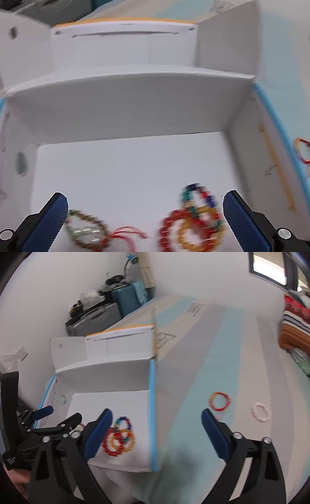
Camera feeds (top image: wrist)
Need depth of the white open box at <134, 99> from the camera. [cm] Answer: It's roughly 24.2 cm from the lens.
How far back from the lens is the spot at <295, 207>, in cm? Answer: About 15.8 cm from the camera.
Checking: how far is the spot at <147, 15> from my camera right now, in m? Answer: It's about 0.671 m away.
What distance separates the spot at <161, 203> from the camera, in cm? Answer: It's 24.3 cm away.
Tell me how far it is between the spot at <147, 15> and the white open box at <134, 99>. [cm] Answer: I'd say 58.8 cm.
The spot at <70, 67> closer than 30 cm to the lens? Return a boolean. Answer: False
